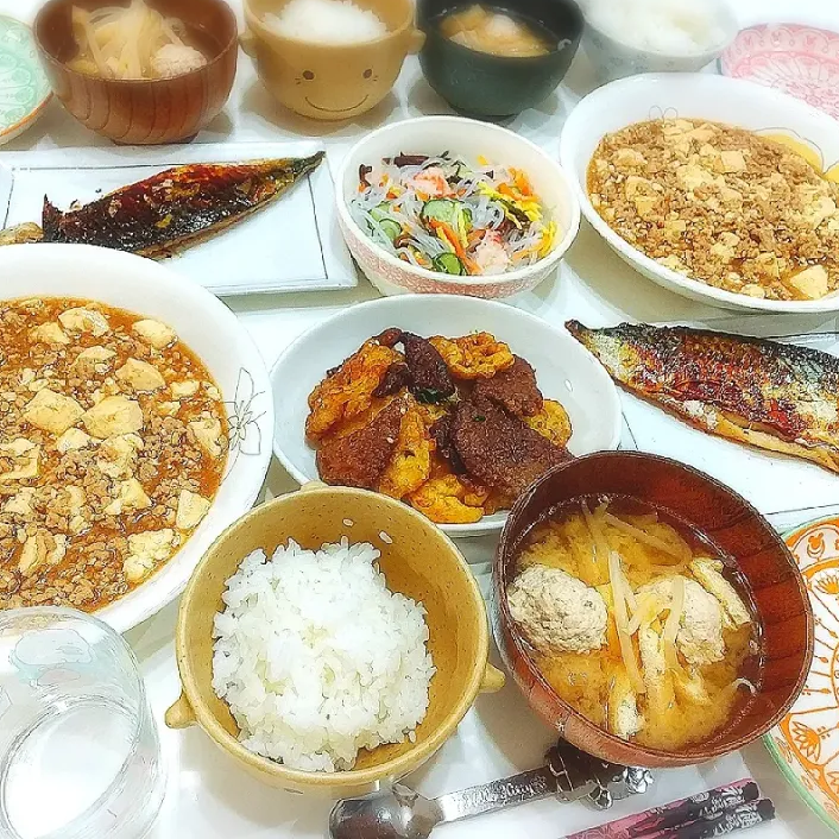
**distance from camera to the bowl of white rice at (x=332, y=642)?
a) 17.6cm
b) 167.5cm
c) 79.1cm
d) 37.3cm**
d

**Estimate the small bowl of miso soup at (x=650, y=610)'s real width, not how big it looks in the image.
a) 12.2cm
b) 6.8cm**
a

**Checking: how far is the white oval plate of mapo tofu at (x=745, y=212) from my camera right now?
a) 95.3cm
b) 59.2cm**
b

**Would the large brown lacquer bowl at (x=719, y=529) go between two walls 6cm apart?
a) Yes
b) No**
b

